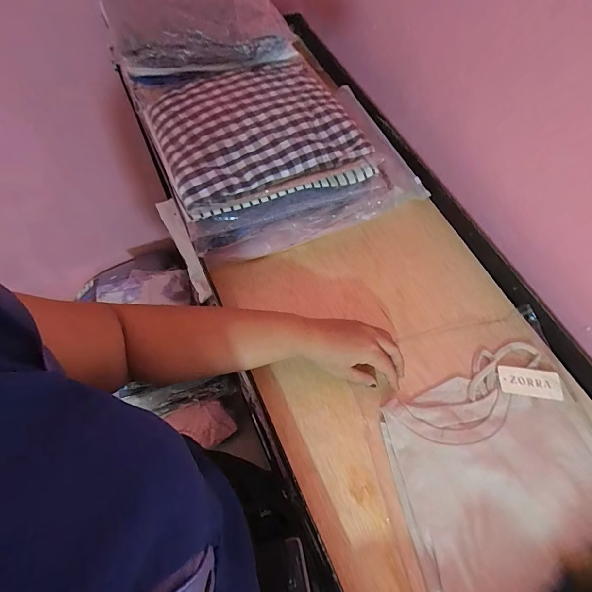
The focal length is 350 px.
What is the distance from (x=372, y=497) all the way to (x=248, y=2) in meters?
0.697

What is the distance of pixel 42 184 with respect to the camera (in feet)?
3.104

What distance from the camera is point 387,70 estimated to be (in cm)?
72.3

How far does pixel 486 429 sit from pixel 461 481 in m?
0.070

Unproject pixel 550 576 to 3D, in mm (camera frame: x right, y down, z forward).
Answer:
(251, 277, 350)

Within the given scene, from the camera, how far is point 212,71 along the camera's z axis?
1.759ft

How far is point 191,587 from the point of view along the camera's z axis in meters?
0.213

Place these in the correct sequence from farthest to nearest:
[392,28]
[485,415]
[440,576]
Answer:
[392,28], [485,415], [440,576]

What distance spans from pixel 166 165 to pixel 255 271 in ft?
0.595

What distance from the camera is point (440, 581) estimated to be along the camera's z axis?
1.185 ft

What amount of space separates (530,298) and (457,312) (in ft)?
0.333

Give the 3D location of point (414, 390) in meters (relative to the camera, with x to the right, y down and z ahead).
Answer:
(0.153, 0.121, 0.454)

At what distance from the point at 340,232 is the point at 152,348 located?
329 mm

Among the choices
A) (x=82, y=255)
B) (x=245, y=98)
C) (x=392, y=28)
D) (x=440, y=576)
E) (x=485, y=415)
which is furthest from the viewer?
(x=82, y=255)

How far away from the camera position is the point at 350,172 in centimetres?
48.8

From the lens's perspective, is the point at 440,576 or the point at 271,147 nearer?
the point at 440,576

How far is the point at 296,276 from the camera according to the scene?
0.524 m

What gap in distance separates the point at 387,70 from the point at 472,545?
80.5 centimetres

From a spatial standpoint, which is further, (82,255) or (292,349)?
(82,255)

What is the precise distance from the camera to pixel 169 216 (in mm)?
901

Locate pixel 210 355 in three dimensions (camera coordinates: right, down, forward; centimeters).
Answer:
(-9.1, 6.4, 37.9)

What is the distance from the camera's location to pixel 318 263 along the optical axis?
0.535 m

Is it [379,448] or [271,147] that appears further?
[271,147]
